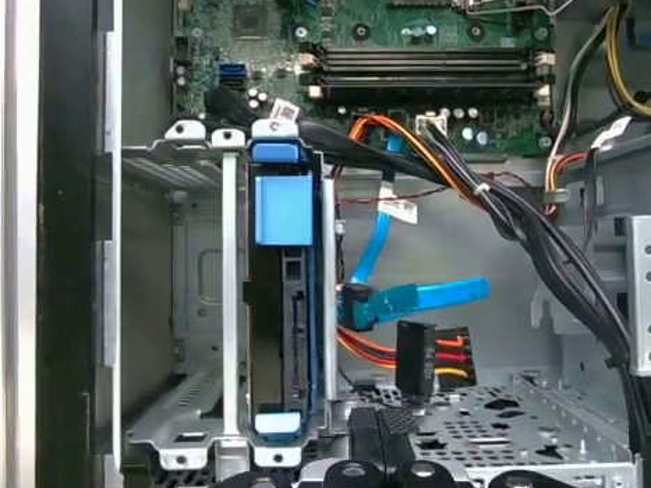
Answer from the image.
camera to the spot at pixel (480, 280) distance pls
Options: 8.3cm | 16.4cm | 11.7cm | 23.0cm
23.0cm

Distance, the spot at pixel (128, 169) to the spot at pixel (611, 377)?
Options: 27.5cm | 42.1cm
27.5cm

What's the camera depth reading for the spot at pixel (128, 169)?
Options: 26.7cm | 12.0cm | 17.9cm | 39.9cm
26.7cm

